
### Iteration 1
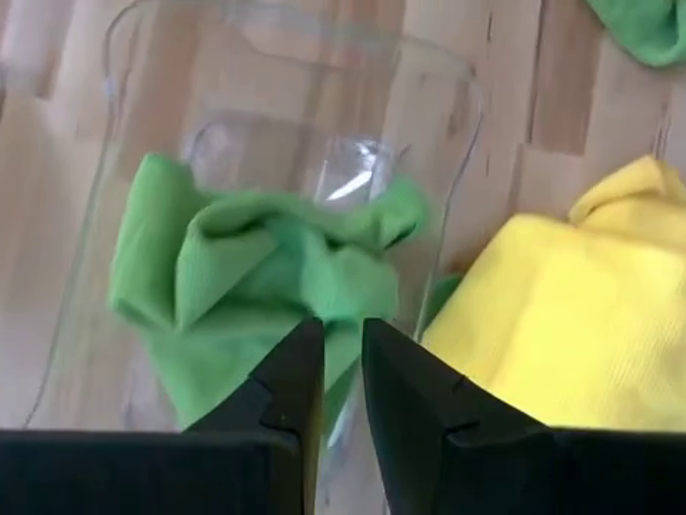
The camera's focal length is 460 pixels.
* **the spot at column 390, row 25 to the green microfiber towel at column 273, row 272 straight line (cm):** 19.1
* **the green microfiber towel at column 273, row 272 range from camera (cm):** 23.8
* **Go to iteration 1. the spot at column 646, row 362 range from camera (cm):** 22.7

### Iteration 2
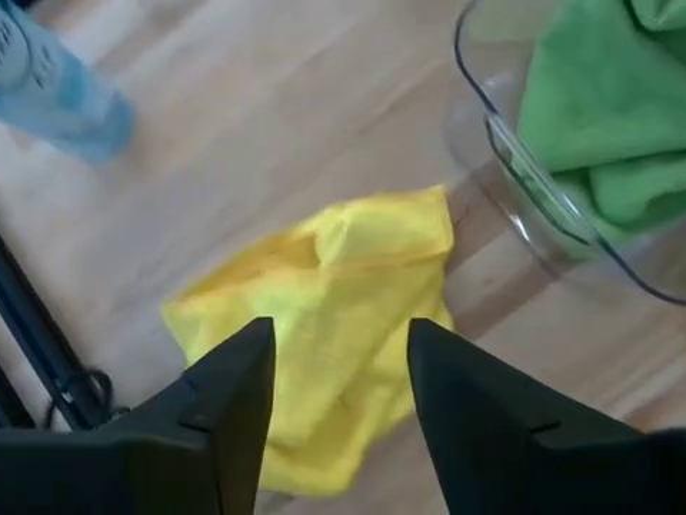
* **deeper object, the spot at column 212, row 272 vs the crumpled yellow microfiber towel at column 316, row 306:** spot at column 212, row 272
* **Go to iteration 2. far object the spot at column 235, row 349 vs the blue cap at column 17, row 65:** blue cap at column 17, row 65
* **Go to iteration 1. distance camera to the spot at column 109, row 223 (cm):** 29.0
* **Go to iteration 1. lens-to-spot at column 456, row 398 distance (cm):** 6.8
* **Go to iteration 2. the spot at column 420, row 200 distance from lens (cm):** 29.1
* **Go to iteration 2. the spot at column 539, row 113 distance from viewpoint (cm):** 29.1
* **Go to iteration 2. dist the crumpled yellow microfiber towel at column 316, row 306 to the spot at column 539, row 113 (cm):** 17.9
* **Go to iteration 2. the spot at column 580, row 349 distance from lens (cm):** 29.7
